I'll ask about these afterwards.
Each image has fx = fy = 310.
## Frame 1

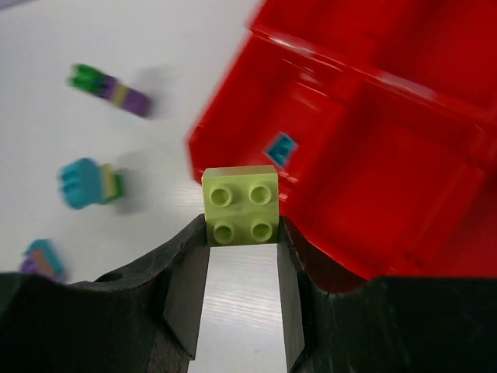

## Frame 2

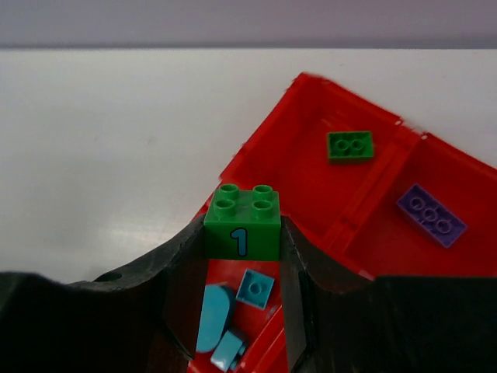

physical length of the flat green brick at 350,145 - 4.9 centimeters
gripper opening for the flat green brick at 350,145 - 3.3 centimeters
